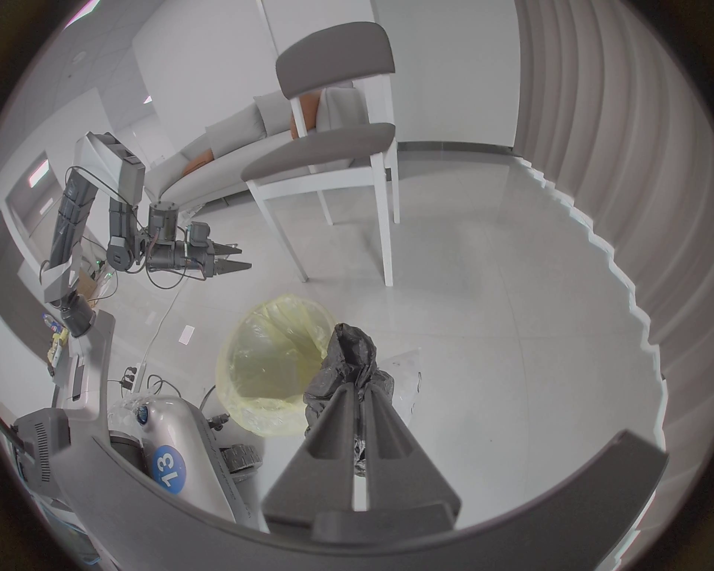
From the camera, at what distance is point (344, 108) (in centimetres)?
87.8

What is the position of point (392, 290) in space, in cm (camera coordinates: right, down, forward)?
(12.3, 1.6, 63.7)

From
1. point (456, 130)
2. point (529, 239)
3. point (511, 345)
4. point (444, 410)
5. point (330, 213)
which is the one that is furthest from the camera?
point (456, 130)

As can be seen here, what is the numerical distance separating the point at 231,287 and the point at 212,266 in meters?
0.60

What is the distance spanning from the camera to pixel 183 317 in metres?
0.76

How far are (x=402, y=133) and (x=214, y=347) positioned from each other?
204.3 cm

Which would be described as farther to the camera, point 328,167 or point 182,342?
point 328,167

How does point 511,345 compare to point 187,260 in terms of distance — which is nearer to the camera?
point 187,260

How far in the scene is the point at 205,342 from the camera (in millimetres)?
646

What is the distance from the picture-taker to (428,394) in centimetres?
42.0

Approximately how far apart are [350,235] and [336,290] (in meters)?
0.31

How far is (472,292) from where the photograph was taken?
0.57 meters

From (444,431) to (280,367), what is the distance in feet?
1.32

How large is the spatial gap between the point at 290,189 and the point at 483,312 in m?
0.64

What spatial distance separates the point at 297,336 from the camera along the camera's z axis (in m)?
0.43

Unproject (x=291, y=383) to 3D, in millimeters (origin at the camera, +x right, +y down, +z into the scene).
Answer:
(-132, 200, 359)

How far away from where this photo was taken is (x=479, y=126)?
119.2 centimetres

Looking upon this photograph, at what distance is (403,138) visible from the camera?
1467 mm

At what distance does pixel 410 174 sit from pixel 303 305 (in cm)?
126.1

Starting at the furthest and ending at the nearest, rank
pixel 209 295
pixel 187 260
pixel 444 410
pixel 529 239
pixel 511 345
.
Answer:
1. pixel 209 295
2. pixel 529 239
3. pixel 511 345
4. pixel 444 410
5. pixel 187 260

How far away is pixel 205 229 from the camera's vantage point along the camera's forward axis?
0.29 metres

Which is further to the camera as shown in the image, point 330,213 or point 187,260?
point 330,213

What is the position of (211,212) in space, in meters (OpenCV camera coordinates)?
(-1.486, -0.755, 1.626)
